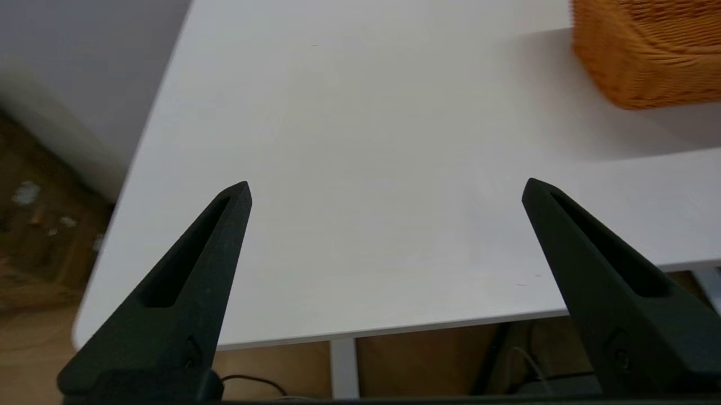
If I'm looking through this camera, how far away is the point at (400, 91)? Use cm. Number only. 40.9
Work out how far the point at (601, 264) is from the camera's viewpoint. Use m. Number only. 0.084
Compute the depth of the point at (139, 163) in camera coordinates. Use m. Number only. 0.383
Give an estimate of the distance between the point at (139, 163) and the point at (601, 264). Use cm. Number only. 42.5
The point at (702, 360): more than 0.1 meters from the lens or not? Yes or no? no
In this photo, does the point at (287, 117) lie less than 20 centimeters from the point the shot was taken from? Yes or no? no
